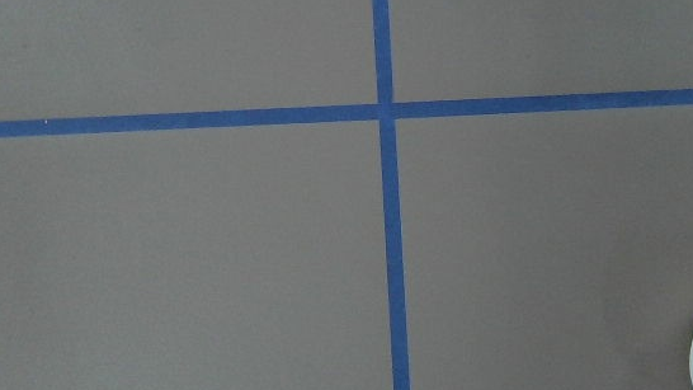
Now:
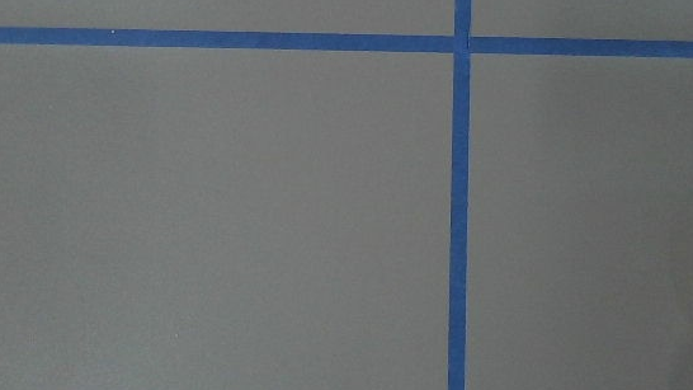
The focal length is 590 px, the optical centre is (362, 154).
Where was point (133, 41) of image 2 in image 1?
[66, 130]
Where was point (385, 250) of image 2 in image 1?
[326, 318]
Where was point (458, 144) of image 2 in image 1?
[390, 208]
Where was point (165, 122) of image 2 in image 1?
[102, 208]
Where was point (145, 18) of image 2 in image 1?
[76, 107]
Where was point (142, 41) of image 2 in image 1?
[75, 130]
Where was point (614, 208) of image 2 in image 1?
[546, 259]
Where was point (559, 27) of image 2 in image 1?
[478, 87]
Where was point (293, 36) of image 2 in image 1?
[222, 114]
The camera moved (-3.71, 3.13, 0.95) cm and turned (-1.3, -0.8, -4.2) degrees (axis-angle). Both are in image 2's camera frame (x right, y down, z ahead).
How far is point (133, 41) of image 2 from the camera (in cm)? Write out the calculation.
Same point in image 1: (66, 130)
Lens distortion: small
Without the rotation = (66, 130) rotated by (1.3, 0.8, 4.2) degrees = (79, 96)
Shift in y = 96 - 41 = 55 px
Pixels from centre = 96 - 154 = -58 px
Depth = (focal length * move down - pixels from centre * move ahead) / shift = (590 * 3.13 - (-58) * 0.95) / 55 = (1846.7 - (-55.1)) / 55 = 1901.8 / 55 = 34.6 cm
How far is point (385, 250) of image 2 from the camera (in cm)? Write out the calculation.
Same point in image 1: (326, 318)
Lens distortion: small
Without the rotation = (326, 318) rotated by (1.3, 0.8, 4.2) degrees = (323, 301)
Shift in x = 323 - 385 = -62 px
Pixels from centre = 323 - 362 = -39 px
Depth = (focal length * move right - pixels from centre * move ahead) / shift = (590 * (-3.71) - (-39) * 0.95) / (-62) = (-2188.9 - (-37.05)) / (-62) = -2151.85 / (-62) = 34.7 cm
